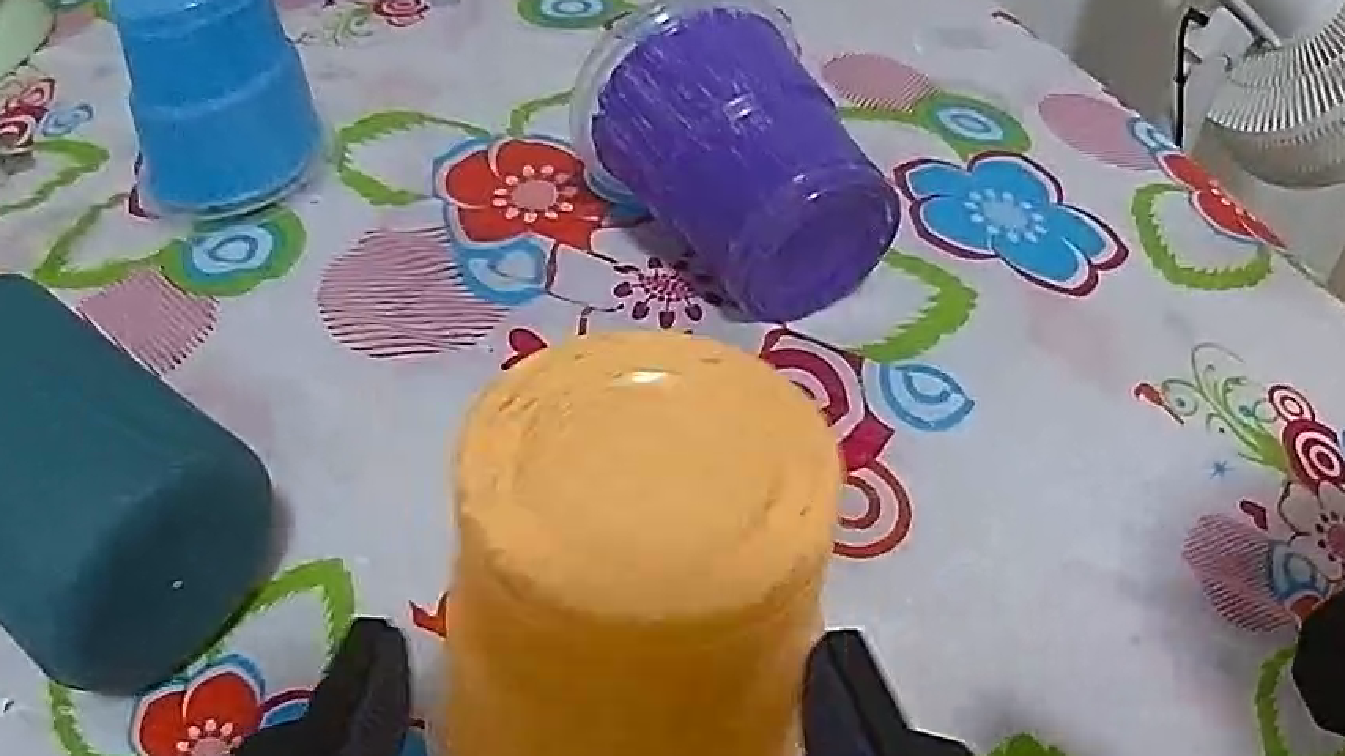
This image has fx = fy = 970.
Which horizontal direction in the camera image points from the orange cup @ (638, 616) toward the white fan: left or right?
right
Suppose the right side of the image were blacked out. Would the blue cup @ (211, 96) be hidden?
no
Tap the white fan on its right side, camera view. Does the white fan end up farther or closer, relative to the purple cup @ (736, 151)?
closer
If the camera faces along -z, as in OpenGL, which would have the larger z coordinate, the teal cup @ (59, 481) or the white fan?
the teal cup
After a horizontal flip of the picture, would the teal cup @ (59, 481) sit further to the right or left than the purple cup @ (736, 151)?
right
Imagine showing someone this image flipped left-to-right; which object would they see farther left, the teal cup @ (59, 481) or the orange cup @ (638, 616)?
the orange cup
